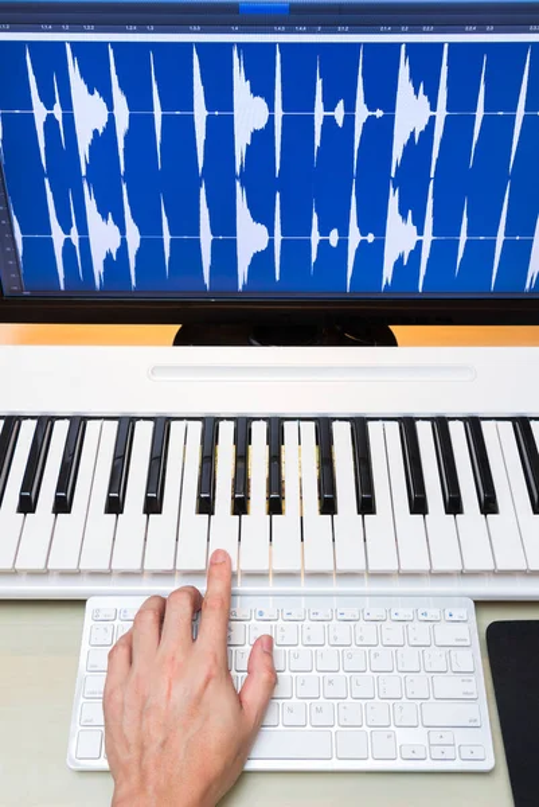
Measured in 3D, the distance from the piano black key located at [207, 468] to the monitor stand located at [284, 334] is 174 millimetres.
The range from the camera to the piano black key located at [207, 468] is 903 millimetres.
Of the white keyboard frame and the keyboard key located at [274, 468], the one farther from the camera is the keyboard key.
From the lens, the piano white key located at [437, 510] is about 886 millimetres away.
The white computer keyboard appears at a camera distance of 806 millimetres.
